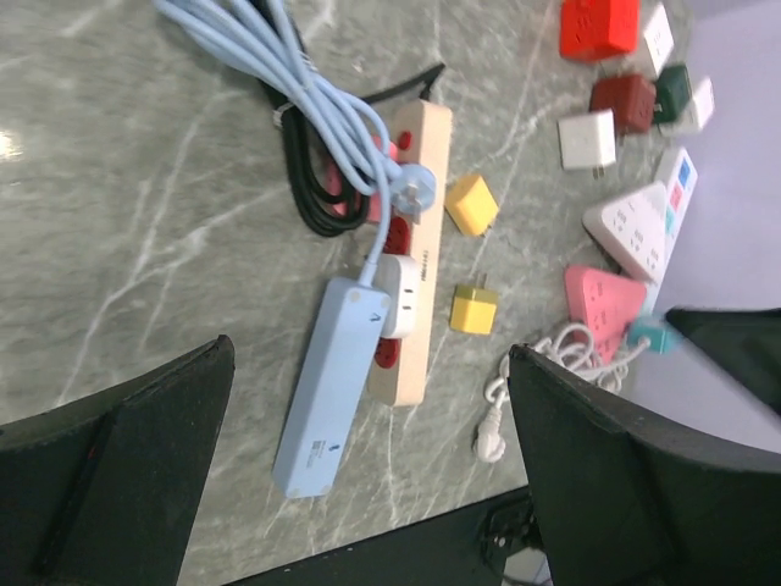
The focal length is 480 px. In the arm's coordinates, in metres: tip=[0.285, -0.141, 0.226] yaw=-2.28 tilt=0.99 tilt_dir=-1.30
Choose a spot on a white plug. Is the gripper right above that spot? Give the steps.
White plug: pixel (404, 293)
Where the gripper would land: (171, 291)
Gap right in the picture ≈ 0.148 m
Gap up in the picture ≈ -0.003 m
Picture right, in the arm's axes = (cos(yaw), sin(yaw)) = (cos(-2.28), sin(-2.28)) = (-0.651, -0.759)
Picture up, in the arm's axes = (-sin(yaw), cos(yaw)) = (0.759, -0.651)
Move = gap right × picture right + gap up × picture up = 0.148 × (-0.651, -0.759) + (-0.003) × (0.759, -0.651) = (-0.099, -0.110) m
Goal = tip + move = (0.285, -0.141) + (-0.099, -0.110) = (0.186, -0.251) m
Distance to move = √((-0.099)² + (-0.110)²) = 0.148 m
Lined up (within 0.02 m)? 0.148 ≥ 0.02, so no
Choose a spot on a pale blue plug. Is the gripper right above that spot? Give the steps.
Pale blue plug: pixel (415, 189)
Where the gripper would land: (171, 291)
Gap right in the picture ≈ 0.152 m
Gap up in the picture ≈ 0.072 m
Picture right, in the arm's axes = (cos(yaw), sin(yaw)) = (cos(-2.28), sin(-2.28)) = (-0.651, -0.759)
Picture up, in the arm's axes = (-sin(yaw), cos(yaw)) = (0.759, -0.651)
Move = gap right × picture right + gap up × picture up = 0.152 × (-0.651, -0.759) + 0.072 × (0.759, -0.651) = (-0.044, -0.162) m
Goal = tip + move = (0.285, -0.141) + (-0.044, -0.162) = (0.241, -0.303) m
Distance to move = √((-0.044)² + (-0.162)²) = 0.168 m
Lined up (within 0.02 m)? 0.168 ≥ 0.02, so no
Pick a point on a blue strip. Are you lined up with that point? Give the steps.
Blue strip: pixel (330, 387)
Where the gripper would land: (171, 291)
Gap right in the picture ≈ 0.098 m
Gap up in the picture ≈ -0.073 m
Picture right, in the arm's axes = (cos(yaw), sin(yaw)) = (cos(-2.28), sin(-2.28)) = (-0.651, -0.759)
Picture up, in the arm's axes = (-sin(yaw), cos(yaw)) = (0.759, -0.651)
Move = gap right × picture right + gap up × picture up = 0.098 × (-0.651, -0.759) + (-0.073) × (0.759, -0.651) = (-0.119, -0.027) m
Goal = tip + move = (0.285, -0.141) + (-0.119, -0.027) = (0.166, -0.168) m
Distance to move = √((-0.119)² + (-0.027)²) = 0.122 m
Lined up (within 0.02 m)? 0.122 ≥ 0.02, so no
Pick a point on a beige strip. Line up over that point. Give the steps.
Beige strip: pixel (415, 244)
Where the gripper would land: (171, 291)
Gap right in the picture ≈ 0.171 m
Gap up in the picture ≈ 0.032 m
Picture right, in the arm's axes = (cos(yaw), sin(yaw)) = (cos(-2.28), sin(-2.28)) = (-0.651, -0.759)
Picture up, in the arm's axes = (-sin(yaw), cos(yaw)) = (0.759, -0.651)
Move = gap right × picture right + gap up × picture up = 0.171 × (-0.651, -0.759) + 0.032 × (0.759, -0.651) = (-0.087, -0.151) m
Goal = tip + move = (0.285, -0.141) + (-0.087, -0.151) = (0.198, -0.292) m
Distance to move = √((-0.087)² + (-0.151)²) = 0.174 m
Lined up already (within 0.02 m)? 0.174 ≥ 0.02, so no
